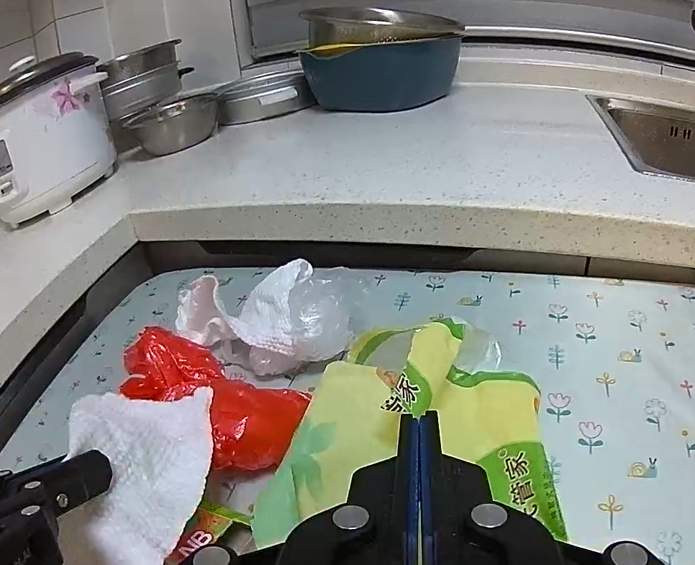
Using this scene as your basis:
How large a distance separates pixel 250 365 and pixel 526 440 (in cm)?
24.7

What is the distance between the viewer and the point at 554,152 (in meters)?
0.44

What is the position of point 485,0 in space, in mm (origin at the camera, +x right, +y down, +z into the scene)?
(251, -579, 742)

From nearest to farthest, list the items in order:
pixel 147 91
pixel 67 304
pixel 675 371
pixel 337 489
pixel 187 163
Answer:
1. pixel 337 489
2. pixel 675 371
3. pixel 67 304
4. pixel 187 163
5. pixel 147 91

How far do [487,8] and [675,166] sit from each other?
0.49 m

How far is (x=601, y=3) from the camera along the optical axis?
0.65 m

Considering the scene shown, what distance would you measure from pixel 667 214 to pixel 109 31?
3.886ft

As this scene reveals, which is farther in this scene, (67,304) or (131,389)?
(67,304)

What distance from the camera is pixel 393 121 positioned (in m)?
0.61

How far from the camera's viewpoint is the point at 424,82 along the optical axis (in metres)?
0.64

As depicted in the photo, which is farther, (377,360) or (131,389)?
(131,389)

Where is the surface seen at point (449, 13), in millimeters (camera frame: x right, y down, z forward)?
(184, -559, 783)

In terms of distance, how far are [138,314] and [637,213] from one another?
0.49m

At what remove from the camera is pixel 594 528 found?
0.18 m

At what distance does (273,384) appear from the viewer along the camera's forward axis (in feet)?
1.06

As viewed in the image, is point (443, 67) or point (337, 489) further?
point (443, 67)

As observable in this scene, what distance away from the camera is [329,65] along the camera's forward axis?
0.63 metres

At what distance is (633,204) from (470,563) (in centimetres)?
36.2

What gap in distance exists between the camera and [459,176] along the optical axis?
1.339 feet

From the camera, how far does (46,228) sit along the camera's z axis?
0.54m

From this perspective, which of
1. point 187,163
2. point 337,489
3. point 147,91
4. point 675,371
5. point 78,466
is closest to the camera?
point 337,489

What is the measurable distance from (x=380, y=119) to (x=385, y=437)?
57.2cm

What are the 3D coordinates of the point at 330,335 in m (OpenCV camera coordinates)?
(-0.012, 0.036, 0.305)
